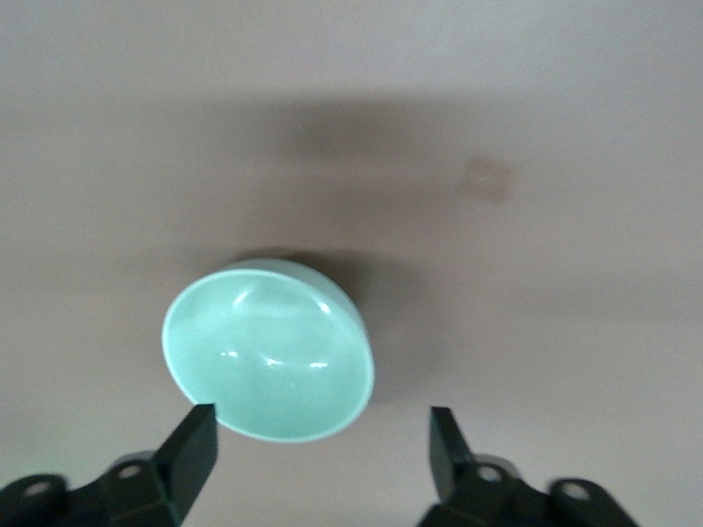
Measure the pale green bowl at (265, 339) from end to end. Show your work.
Actual size: about 11.4 cm
Opposite edges: (182, 390), (360, 318)
Size in the image = sqrt((360 - 182)^2 + (390 - 318)^2) = 192 px
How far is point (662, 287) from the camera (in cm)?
25.3
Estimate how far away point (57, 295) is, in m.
0.316
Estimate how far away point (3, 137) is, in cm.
26.4
